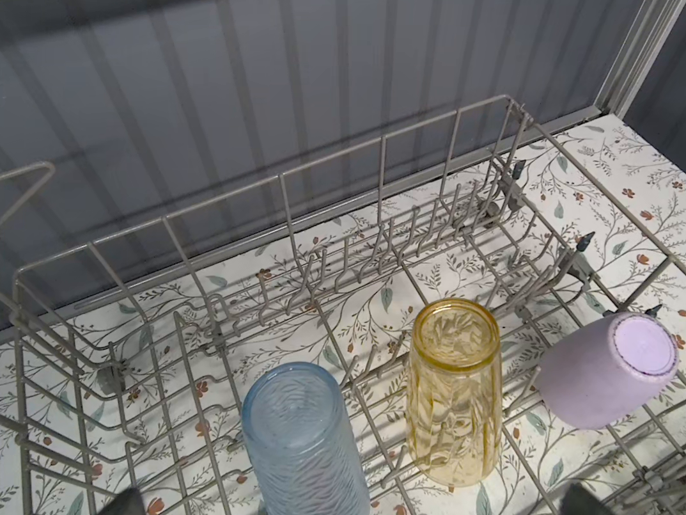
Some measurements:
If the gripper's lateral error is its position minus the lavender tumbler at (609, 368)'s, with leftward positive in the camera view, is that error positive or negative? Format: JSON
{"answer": "positive"}

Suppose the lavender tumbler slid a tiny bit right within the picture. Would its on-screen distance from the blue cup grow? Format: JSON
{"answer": "yes"}

